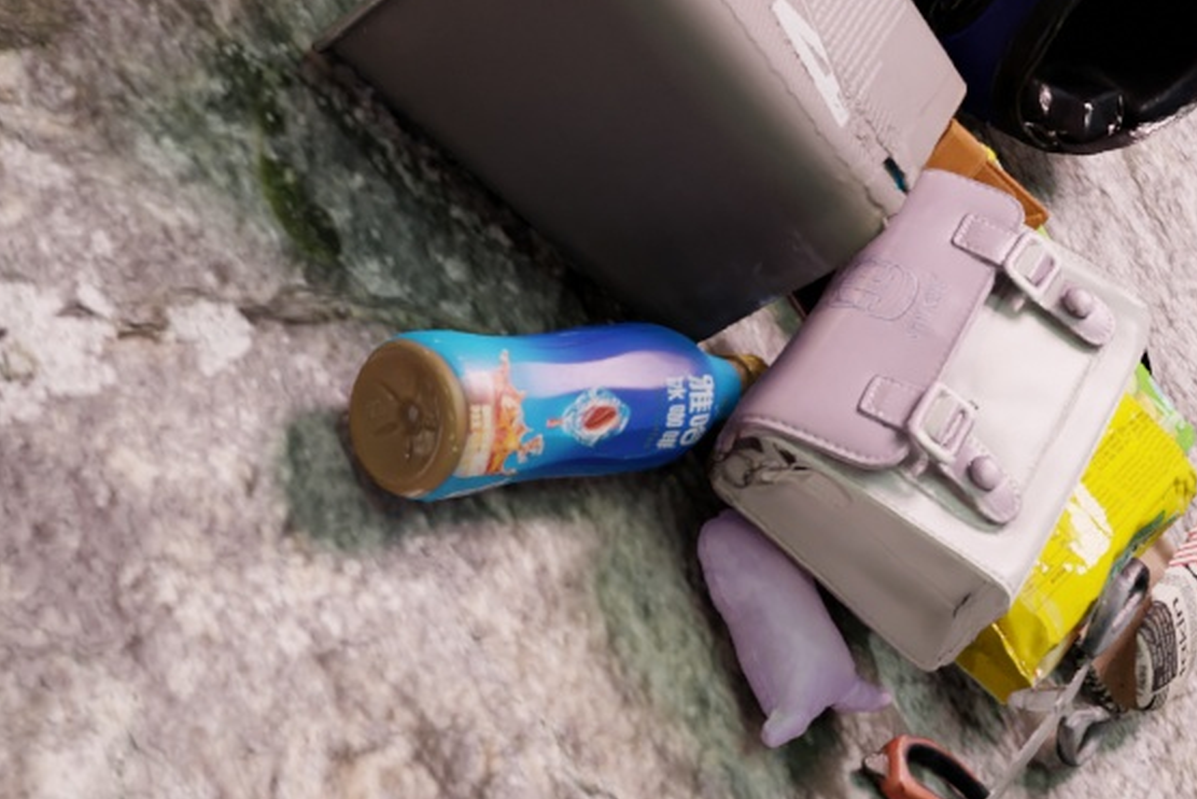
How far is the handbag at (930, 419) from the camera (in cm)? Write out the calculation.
Opposite edges: (1082, 258), (820, 584)
True size ≈ 19.0 cm
Size in pixels = √((1082 - 820)² + (584 - 258)²) = 418 px
Focal length ≈ 1980 px
Depth = focal length × true size / size in pixels = 1980 × 19.0 / 418 = 90.0 cm
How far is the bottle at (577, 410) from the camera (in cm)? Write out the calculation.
Opposite edges: (345, 416), (739, 400)
True size ≈ 16.5 cm
Size in pixels = √((739 - 345)² + (416 - 400)²) = 394 px
Depth = focal length × true size / size in pixels = 1980 × 16.5 / 394 = 82.9 cm
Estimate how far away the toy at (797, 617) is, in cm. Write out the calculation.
Opposite edges: (722, 512), (805, 732)
True size ≈ 10.2 cm
Size in pixels = √((805 - 722)² + (732 - 512)²) = 235 px
Depth = focal length × true size / size in pixels = 1980 × 10.2 / 235 = 85.9 cm
